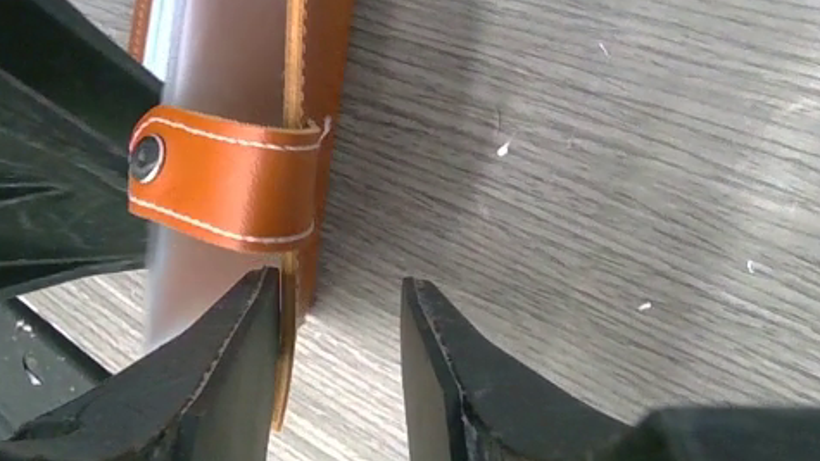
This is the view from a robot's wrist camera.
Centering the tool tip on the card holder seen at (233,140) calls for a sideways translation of 1.7 centimeters to the left.
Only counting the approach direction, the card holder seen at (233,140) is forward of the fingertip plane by 1.1 centimeters.
